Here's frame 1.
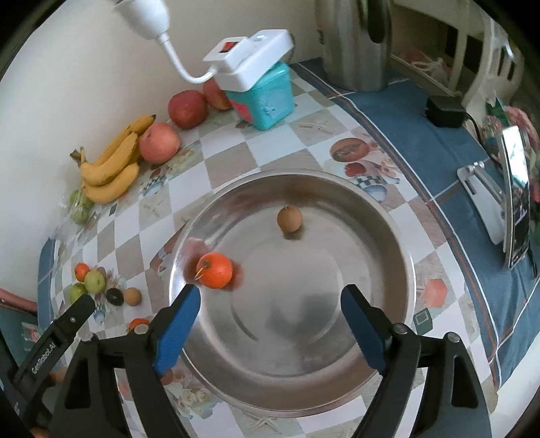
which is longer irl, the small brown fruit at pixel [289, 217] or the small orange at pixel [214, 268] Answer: small orange
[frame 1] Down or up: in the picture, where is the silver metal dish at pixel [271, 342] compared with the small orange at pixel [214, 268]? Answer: down
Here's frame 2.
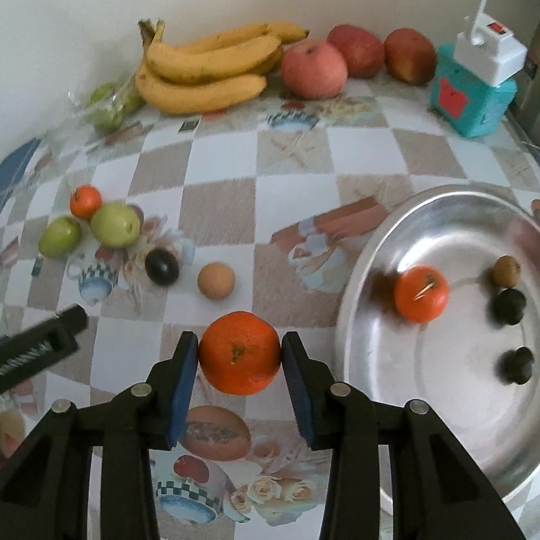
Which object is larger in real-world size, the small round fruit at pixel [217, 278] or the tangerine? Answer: tangerine
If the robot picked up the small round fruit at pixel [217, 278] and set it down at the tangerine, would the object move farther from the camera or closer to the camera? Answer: closer
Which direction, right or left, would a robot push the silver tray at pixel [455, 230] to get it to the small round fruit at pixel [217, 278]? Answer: left
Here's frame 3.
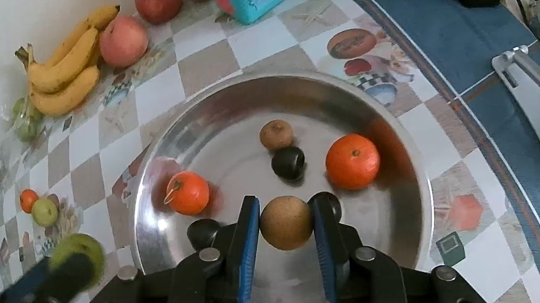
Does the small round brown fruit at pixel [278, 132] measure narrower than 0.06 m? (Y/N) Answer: Y
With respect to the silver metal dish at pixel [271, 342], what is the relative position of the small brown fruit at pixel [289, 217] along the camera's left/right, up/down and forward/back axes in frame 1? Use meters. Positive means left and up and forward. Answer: -0.018, 0.122, 0.015
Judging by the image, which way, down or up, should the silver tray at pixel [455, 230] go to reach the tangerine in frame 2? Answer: down
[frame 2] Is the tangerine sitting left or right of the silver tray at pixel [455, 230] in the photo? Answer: left
